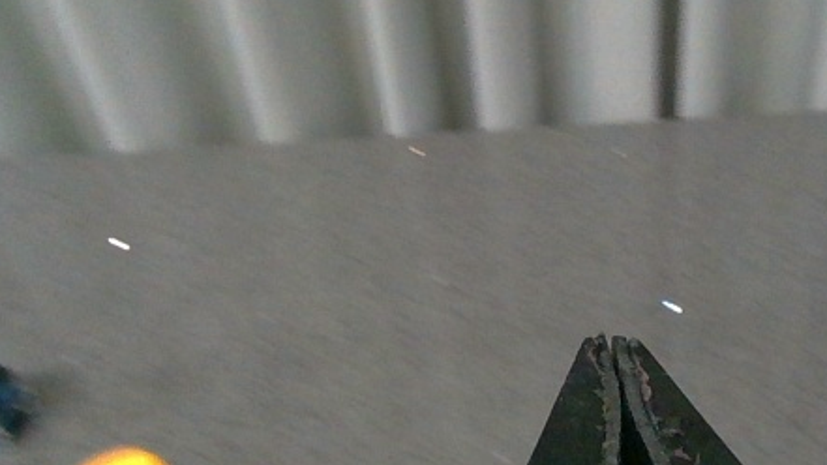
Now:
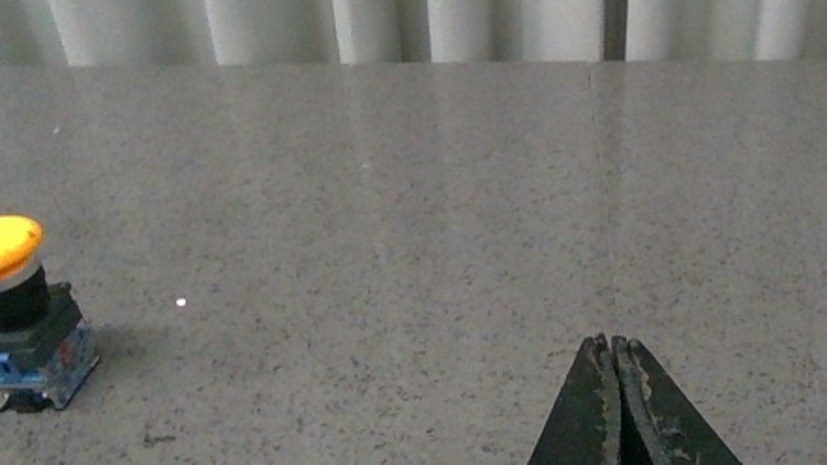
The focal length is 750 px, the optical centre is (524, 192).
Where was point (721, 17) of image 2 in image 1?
[776, 64]
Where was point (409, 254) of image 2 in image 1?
[502, 399]
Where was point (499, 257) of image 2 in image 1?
hidden
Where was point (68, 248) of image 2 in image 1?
[162, 406]
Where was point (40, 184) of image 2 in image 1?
[117, 319]
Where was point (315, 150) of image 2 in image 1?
[385, 260]
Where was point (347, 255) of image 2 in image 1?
[441, 404]
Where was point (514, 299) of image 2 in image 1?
hidden
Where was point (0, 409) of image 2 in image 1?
out of view
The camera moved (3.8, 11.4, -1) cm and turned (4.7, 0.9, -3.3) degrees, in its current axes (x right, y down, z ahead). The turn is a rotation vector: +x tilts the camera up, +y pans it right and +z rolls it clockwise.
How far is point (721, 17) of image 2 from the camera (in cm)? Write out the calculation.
In image 1: (776, 64)
Lens distortion: small
Corrected for the turn = (776, 64) rotated by (-4.7, -0.9, 3.3) degrees = (766, 141)
Disparity in y = 141 - 17 = 124 px
Pixels from centre = 141 - 192 = -51 px
Depth = (focal length · move down - pixels from centre · move ahead) / disparity = (750 · 11.4 - (-51) · (-1)) / 124 = (8550 - 51) / 124 = 8499 / 124 = 68.5 cm
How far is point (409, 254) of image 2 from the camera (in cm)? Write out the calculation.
In image 1: (502, 399)
Lens distortion: small
Corrected for the turn = (502, 399) rotated by (-4.7, -0.9, 3.3) degrees = (475, 465)
Disparity in y = 465 - 254 = 211 px
Pixels from centre = 465 - 192 = 273 px
Depth = (focal length · move down - pixels from centre · move ahead) / disparity = (750 · 11.4 - 273 · (-1)) / 211 = (8550 - (-273)) / 211 = 8823 / 211 = 41.8 cm
